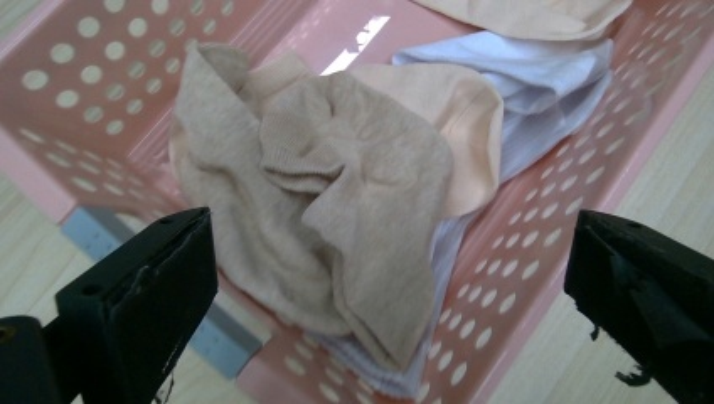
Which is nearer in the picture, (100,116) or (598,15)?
(100,116)

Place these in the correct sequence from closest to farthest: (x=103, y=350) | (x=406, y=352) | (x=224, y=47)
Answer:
(x=103, y=350) → (x=406, y=352) → (x=224, y=47)

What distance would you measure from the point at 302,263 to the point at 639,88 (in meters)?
0.165

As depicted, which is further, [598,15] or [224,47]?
[598,15]

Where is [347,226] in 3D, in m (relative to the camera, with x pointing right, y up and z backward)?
(-0.004, -0.010, -0.154)

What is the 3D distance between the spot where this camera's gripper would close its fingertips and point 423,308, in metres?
0.056

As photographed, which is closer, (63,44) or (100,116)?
(63,44)

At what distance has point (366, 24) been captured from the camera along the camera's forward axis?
22.4cm

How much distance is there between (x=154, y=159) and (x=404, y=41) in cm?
16.4

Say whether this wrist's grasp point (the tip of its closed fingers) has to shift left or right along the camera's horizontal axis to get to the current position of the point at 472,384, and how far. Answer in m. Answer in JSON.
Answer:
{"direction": "right", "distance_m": 0.027}

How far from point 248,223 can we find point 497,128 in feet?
0.412

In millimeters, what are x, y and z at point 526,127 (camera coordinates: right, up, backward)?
(92, 41, -199)

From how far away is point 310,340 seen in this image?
0.155 m

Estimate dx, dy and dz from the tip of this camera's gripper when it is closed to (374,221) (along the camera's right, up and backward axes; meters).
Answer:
(-0.002, -0.001, -0.048)

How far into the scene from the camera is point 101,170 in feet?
0.543

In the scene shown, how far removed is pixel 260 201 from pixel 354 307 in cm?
6.1

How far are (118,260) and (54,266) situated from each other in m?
0.188

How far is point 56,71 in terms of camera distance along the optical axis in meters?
0.151

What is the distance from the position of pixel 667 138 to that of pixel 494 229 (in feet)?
0.411

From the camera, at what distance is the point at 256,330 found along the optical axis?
132 millimetres

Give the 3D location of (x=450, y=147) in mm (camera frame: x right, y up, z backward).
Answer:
(46, 27, -182)

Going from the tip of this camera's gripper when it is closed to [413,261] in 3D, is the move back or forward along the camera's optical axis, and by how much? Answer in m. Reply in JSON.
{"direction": "forward", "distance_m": 0.044}

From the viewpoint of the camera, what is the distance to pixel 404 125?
18.3cm

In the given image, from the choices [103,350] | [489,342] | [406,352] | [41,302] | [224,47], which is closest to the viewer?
[103,350]

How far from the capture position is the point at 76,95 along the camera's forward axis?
0.165 metres

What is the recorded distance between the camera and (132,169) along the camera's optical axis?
0.666 ft

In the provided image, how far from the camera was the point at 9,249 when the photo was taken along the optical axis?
8.03 inches
